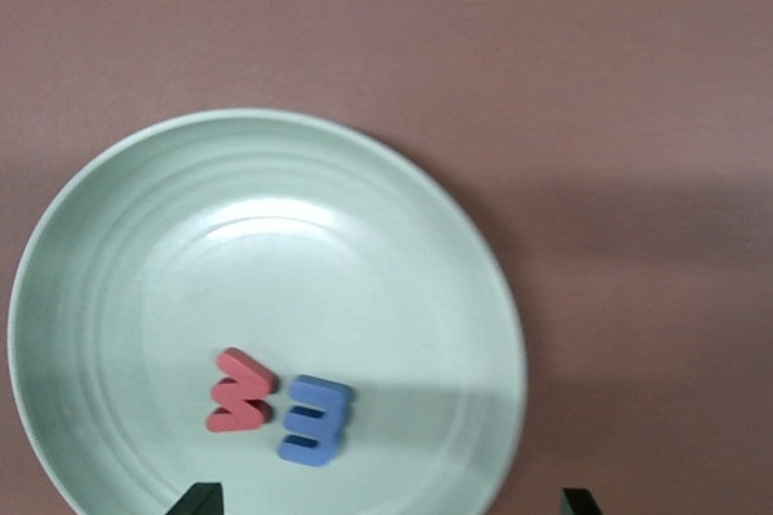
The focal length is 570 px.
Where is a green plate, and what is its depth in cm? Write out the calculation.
Pixel: (87, 250)
Edge pixels: (34, 230), (502, 482)
Span in pixels = √((502 − 34)² + (482 − 230)²) = 532 px
Physical span ≈ 19.8 cm
Distance from the camera = focal length × physical span / span in pixels = 570 × 19.8 / 532 = 21.2 cm
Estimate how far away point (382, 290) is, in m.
0.229
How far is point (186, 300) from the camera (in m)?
0.235
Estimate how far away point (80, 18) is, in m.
0.219
